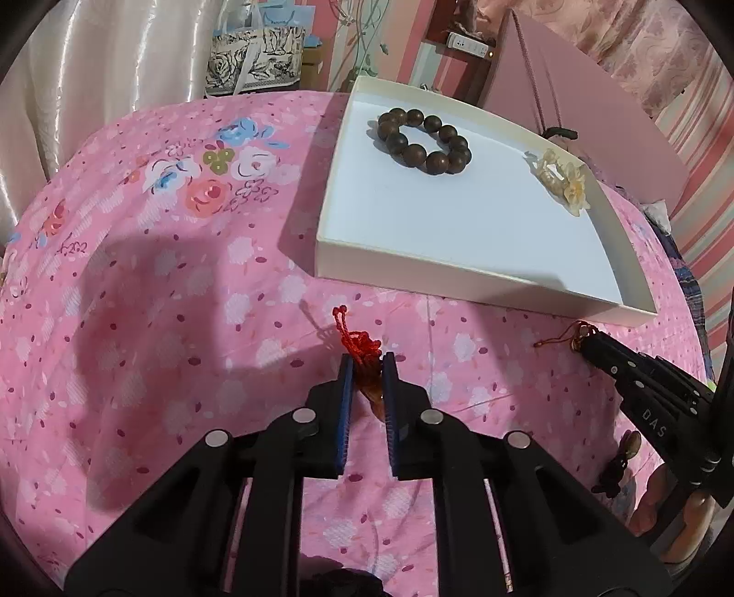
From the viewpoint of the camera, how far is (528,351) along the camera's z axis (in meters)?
0.158

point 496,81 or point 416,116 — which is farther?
point 496,81

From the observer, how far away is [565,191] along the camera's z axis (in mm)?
249

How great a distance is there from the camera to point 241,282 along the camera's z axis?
0.141m

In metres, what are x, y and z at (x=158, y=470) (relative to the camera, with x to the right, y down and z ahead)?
(-0.096, 0.083, 0.085)

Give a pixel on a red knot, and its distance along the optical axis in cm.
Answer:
(363, 347), 12.6 cm

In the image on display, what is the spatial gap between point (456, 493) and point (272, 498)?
1.59 inches

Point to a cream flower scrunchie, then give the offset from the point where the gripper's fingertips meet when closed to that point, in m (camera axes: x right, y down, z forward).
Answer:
(562, 182), offset (0.227, -0.162, 0.121)

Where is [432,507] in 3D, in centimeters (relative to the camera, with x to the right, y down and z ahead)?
(3.2, 10.3, 10.5)

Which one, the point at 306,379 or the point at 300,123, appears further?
the point at 300,123

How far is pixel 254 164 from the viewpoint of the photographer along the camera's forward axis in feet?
0.599

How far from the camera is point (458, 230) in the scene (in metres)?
0.193

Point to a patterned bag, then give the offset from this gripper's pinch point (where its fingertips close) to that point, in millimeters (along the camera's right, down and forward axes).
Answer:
[255, 60], offset (-222, -502, 264)

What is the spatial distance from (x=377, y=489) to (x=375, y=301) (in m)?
0.097

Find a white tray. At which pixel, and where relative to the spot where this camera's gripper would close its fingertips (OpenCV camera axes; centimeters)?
(413, 269), offset (2.4, -4.6, 0.9)

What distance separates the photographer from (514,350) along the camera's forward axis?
15.7 cm

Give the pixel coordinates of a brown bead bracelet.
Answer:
[425,143]

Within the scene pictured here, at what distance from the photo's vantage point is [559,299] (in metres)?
0.155

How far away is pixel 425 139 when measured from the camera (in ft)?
0.807

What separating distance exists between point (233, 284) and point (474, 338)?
137 millimetres

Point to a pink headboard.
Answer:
(574, 92)

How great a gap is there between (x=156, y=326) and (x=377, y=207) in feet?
0.507

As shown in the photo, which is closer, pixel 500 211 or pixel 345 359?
pixel 345 359
